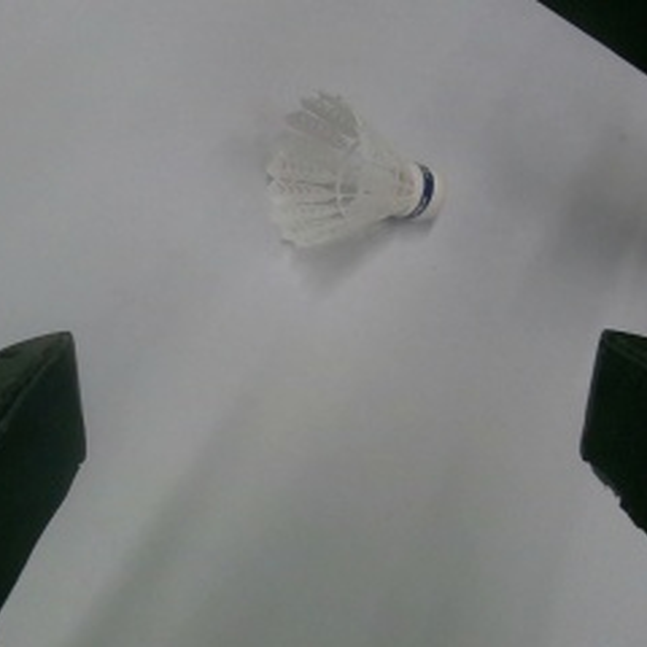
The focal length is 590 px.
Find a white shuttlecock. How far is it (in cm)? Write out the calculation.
Location: (316, 163)
Endpoints: (332, 95), (364, 229)
Span in the image = sqrt((364 - 332)**2 + (229 - 95)**2) = 138 px
Physical span ~ 5.7 cm
Distance from the camera = focal length * physical span / span in the image = 590 * 5.7 / 138 = 24.4 cm
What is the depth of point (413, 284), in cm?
26.8
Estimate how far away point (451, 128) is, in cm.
32.7
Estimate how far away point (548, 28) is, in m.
0.404
